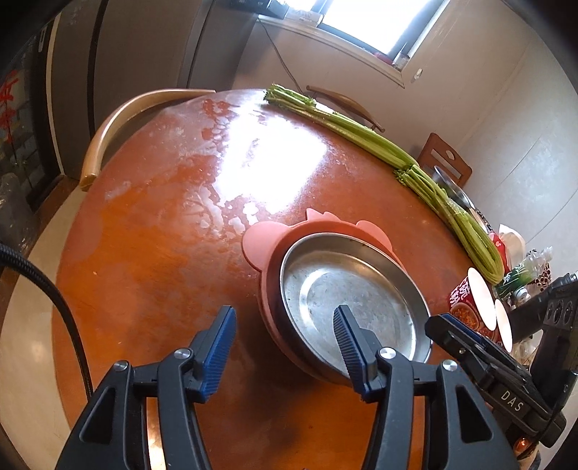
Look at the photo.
how far away is the round brown table located at <162, 235> from the camera in this shot
6.4 inches.
Which one is more in the foreground, the spot at pixel <190, 167> or the spot at pixel <418, 299>?
The spot at pixel <418, 299>.
distance from the steel plate located at <354, 300> to the round brown table located at <162, 235>?
6.4 inches.
Estimate the distance between the camera and the spot at pixel <139, 108>.
12.8 inches.
please estimate depth for the steel plate located at <354, 300>
6.3 inches.
I'd like the distance from the camera to the spot at pixel <402, 182>.
17.6 inches.
the depth at the spot at pixel <456, 269>?
13.6 inches.
